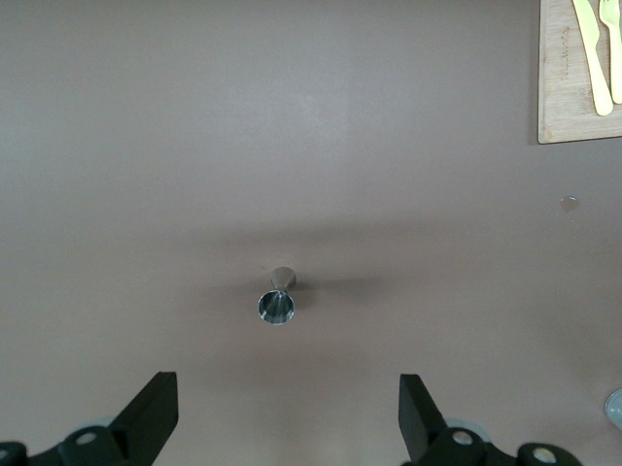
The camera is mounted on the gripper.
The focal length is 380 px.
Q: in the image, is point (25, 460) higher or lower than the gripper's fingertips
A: lower
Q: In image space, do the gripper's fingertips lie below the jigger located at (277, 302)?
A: yes
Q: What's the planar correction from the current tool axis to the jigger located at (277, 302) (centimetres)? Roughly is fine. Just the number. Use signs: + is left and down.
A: 4, 5
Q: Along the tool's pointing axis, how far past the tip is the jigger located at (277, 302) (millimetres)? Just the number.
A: 330
